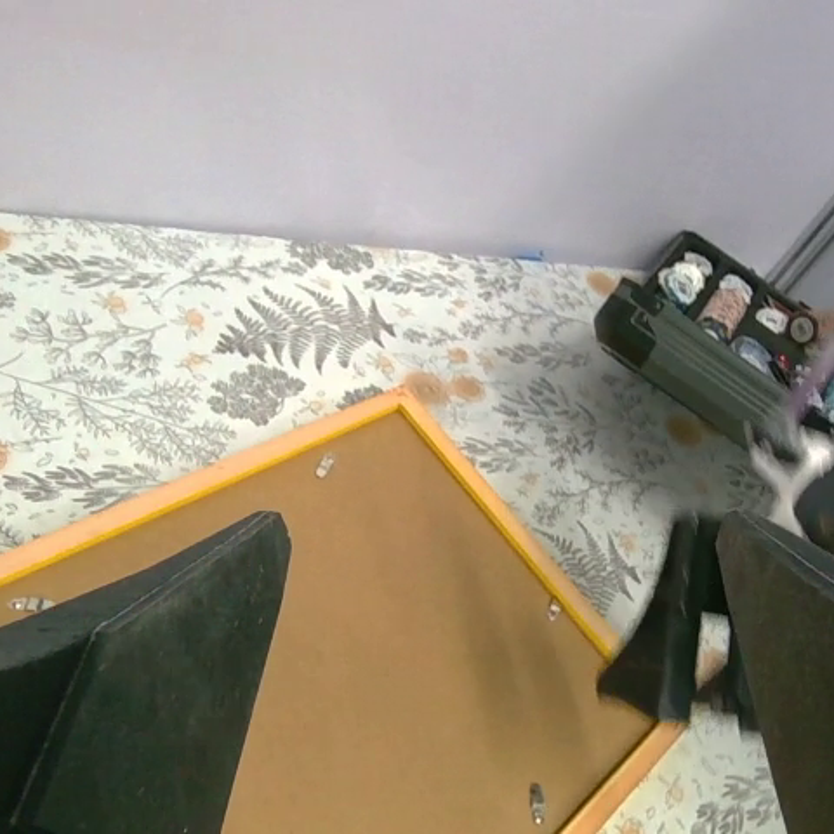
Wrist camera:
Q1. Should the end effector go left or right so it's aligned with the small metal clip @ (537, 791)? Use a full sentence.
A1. To reach the small metal clip @ (537, 791), the hand has to go right.

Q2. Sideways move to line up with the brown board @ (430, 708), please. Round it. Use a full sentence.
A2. The lateral offset of the brown board @ (430, 708) from the gripper fingertips is 5 centimeters left.

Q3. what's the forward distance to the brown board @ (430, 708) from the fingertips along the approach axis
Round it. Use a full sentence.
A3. Moving straight along its axis, the tool tip reaches the level of the brown board @ (430, 708) after 9 centimeters.

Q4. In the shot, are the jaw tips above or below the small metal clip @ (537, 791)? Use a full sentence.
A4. In the shot, the jaw tips are above the small metal clip @ (537, 791).

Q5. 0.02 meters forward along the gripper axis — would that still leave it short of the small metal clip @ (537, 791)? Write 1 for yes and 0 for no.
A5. 1

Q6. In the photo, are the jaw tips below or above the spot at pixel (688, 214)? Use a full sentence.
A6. In the photo, the jaw tips are below the spot at pixel (688, 214).

